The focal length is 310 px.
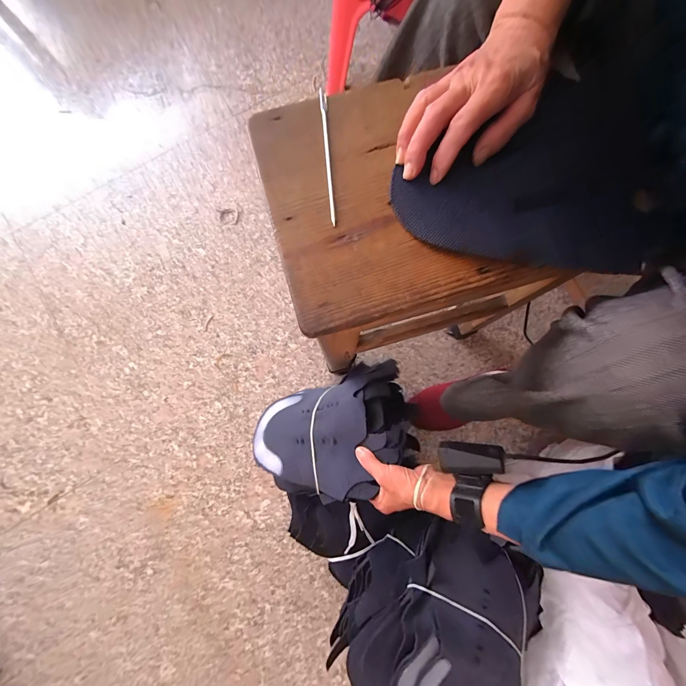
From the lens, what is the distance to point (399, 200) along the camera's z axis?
0.282 meters

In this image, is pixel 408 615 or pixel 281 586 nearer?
pixel 408 615

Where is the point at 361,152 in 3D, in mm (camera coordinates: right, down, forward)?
(17, -180, 293)

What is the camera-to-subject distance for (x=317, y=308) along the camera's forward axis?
0.264 meters

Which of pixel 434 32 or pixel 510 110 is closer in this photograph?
pixel 510 110

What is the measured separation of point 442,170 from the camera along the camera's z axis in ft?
0.886

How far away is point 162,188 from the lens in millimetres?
756

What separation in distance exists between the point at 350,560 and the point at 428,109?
2.073 ft

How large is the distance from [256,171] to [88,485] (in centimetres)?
78.3

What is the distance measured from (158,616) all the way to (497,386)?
2.437ft

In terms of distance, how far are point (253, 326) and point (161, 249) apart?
292 millimetres

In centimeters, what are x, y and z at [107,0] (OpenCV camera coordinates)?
(-67.1, -97.7, 88.2)

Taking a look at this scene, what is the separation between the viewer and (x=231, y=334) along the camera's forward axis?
68.9cm

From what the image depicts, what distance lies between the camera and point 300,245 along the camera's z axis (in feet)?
0.899

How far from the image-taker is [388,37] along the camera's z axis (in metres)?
0.829

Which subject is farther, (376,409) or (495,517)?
(376,409)

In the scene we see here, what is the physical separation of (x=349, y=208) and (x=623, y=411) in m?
0.276

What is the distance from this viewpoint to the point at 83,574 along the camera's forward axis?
599 mm

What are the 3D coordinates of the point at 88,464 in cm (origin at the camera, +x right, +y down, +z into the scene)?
(-52.8, 25.1, 64.1)

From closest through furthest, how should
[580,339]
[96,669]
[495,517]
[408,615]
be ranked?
[580,339], [495,517], [408,615], [96,669]

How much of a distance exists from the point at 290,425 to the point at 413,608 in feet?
0.971

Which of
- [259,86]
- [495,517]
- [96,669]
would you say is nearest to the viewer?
[495,517]

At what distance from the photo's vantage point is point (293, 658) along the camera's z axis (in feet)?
1.876
